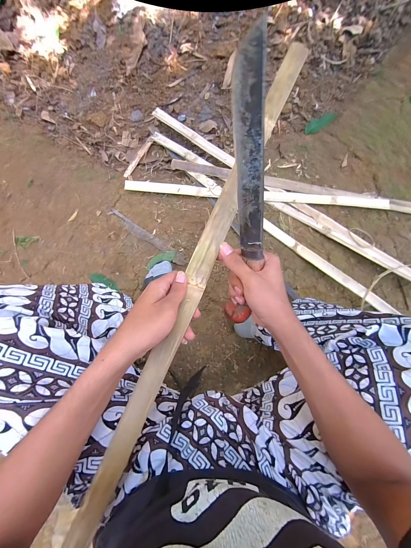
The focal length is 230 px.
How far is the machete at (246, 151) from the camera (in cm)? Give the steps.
Endpoints: (252, 24), (244, 321)
True size ≈ 38.2 cm
Apparent size = √((252 - 244)² + (321 - 24)²) = 297 px
Distance from the camera = focal length · true size / apparent size = 230 · 38.2 / 297 = 29.6 cm
